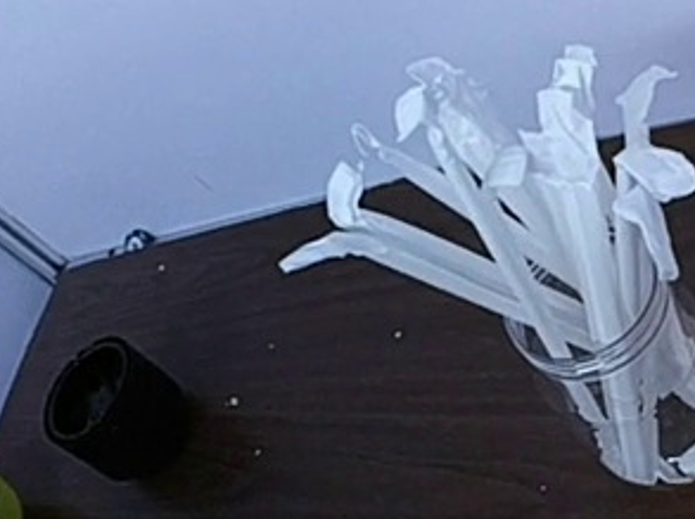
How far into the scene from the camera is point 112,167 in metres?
0.732

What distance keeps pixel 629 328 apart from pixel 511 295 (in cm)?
4.3

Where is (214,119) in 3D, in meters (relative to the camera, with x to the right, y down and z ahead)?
(-0.108, -0.111, 0.637)

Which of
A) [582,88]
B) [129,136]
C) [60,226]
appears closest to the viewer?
[582,88]

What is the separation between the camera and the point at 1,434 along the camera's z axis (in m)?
0.756

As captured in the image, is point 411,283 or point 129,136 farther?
point 129,136

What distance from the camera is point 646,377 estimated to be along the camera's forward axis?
284 mm

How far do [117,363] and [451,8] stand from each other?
1.111ft

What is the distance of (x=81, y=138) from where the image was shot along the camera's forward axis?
2.325ft

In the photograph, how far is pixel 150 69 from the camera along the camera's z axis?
0.610 m

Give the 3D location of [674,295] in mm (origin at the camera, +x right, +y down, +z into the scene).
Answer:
(120, 13, 278)

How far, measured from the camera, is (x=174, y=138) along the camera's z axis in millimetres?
670

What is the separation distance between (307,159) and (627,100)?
1.427 feet

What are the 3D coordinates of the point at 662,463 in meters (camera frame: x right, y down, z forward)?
(0.139, 0.092, 0.332)

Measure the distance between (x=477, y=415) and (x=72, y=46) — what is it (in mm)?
429

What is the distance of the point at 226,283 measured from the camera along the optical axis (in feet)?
2.155

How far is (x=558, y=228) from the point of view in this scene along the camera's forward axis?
23.4cm

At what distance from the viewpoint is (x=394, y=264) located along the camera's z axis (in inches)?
9.78

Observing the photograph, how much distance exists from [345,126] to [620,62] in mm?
215

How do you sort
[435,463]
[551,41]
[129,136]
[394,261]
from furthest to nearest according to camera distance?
[129,136]
[551,41]
[435,463]
[394,261]

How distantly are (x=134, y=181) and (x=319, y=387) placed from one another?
323mm

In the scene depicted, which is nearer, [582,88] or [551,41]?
[582,88]

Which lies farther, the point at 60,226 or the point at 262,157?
the point at 60,226
